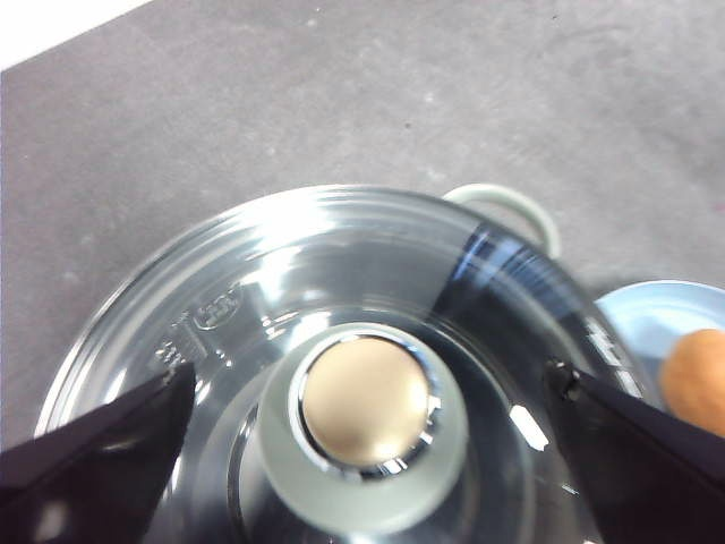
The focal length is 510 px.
fingertip-to-blue plate seen at (650, 314) lateral offset = right: 0.205 m
TCP to the lid seen at (368, 331) along tool axis = 0.034 m
end effector approach offset of the blue plate seen at (650, 314) = 0.230 m
